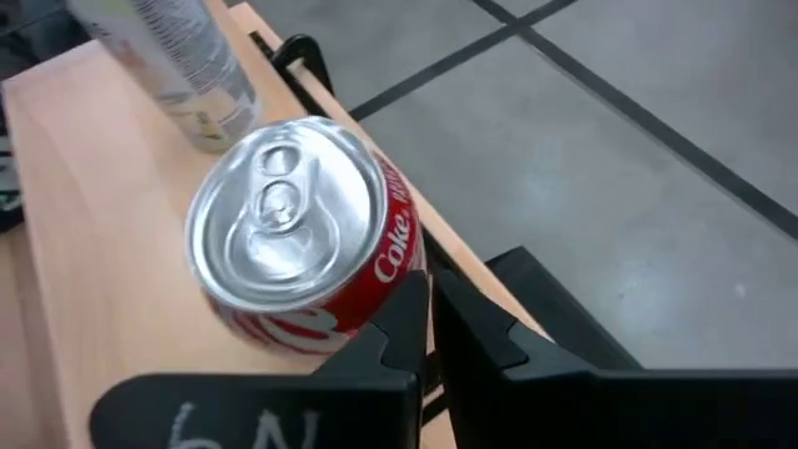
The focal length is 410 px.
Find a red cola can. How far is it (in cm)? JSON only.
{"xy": [293, 237], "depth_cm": 9.4}
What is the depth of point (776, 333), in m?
1.080
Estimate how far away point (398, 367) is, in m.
0.059
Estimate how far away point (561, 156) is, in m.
1.416
